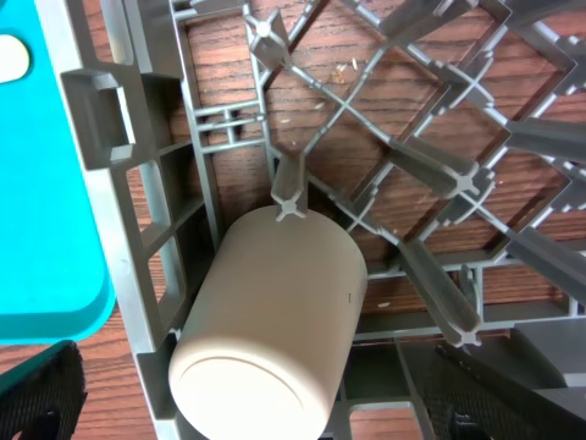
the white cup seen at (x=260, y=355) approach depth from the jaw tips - 0.9in
